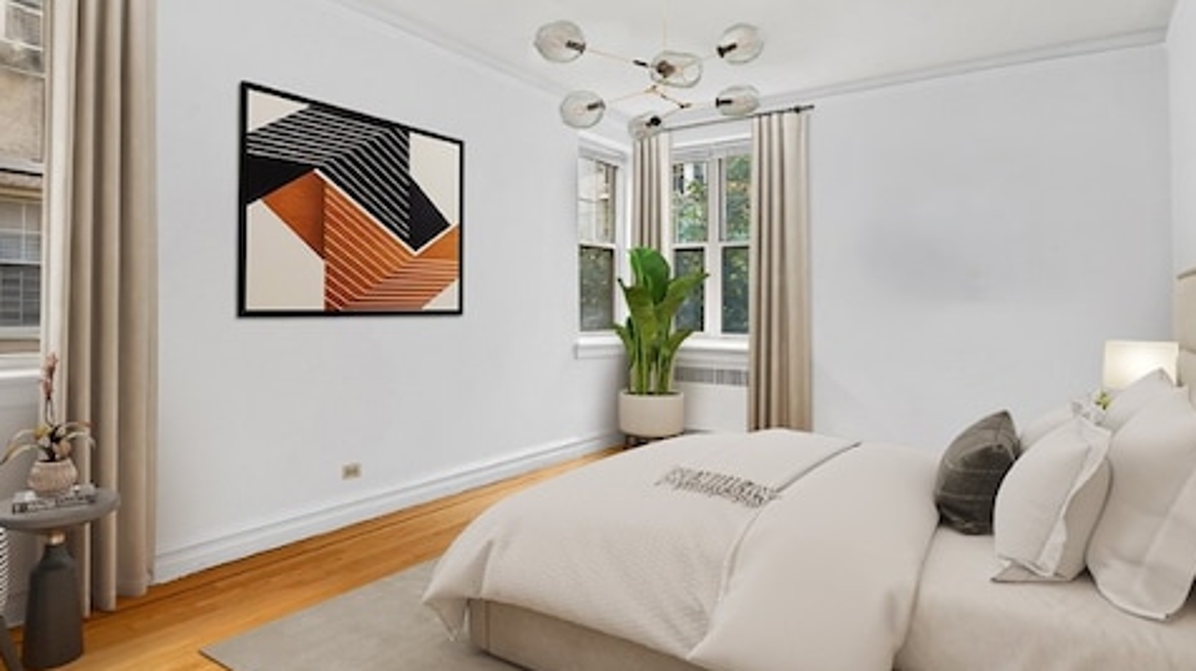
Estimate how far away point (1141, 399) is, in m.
2.25
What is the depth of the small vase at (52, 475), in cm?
238.3
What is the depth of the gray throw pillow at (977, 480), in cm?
203.9
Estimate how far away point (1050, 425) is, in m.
2.33
